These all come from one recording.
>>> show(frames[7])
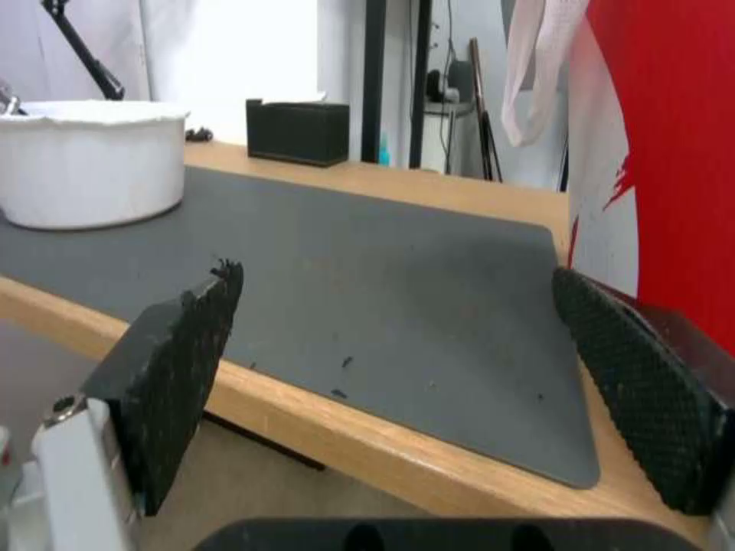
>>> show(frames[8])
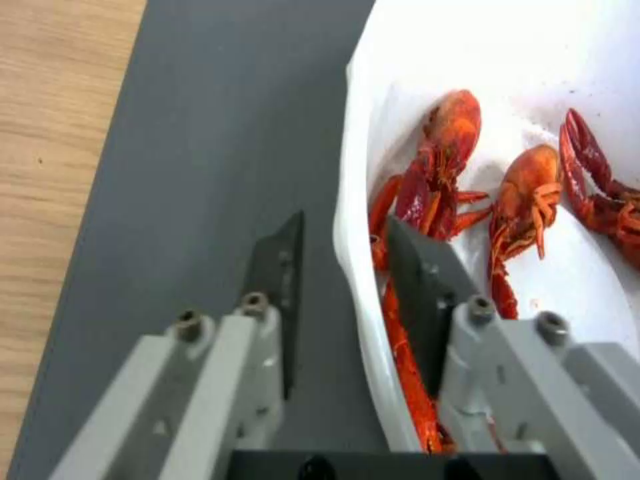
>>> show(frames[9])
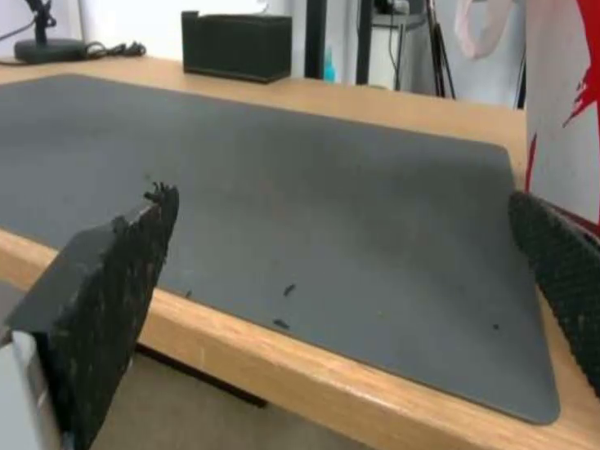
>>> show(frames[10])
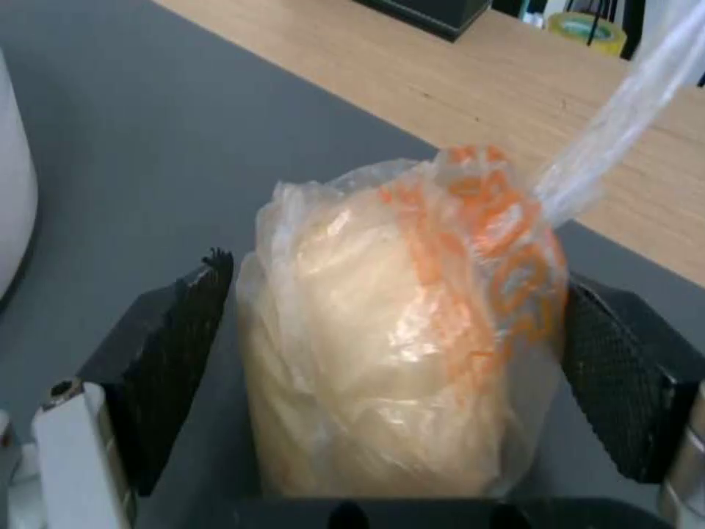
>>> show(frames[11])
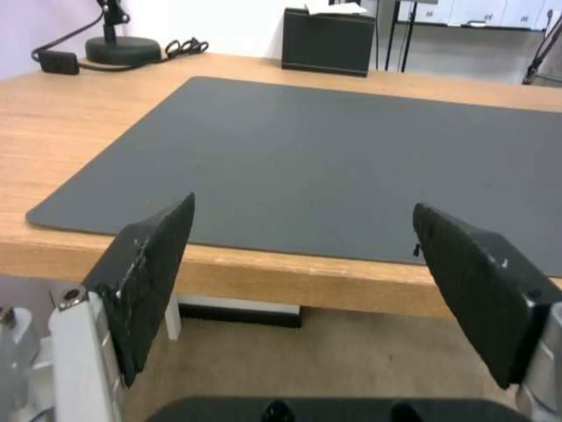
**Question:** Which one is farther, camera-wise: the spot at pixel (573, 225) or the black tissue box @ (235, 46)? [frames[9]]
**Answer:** black tissue box @ (235, 46)

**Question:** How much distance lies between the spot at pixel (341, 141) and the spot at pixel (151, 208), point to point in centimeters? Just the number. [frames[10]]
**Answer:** 10.1

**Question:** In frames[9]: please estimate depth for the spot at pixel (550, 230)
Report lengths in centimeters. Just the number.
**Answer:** 10.6

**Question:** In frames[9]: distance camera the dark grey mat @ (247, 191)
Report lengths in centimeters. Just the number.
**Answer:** 39.6

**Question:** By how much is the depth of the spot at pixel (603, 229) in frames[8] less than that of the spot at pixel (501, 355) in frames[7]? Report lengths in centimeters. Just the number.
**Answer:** 11.2

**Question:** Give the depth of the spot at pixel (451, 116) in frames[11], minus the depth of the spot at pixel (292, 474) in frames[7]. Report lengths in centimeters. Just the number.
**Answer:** -79.3

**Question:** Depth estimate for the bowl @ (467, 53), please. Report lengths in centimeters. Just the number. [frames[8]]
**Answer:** 16.8

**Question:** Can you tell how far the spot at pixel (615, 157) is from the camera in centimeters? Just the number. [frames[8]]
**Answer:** 17.6

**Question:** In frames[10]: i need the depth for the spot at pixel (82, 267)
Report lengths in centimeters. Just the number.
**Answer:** 14.0

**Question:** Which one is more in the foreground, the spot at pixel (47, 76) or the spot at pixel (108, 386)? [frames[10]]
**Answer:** spot at pixel (108, 386)

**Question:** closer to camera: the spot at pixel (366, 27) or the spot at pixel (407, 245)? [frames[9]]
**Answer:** spot at pixel (407, 245)

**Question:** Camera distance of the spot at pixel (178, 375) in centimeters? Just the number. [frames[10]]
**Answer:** 9.3

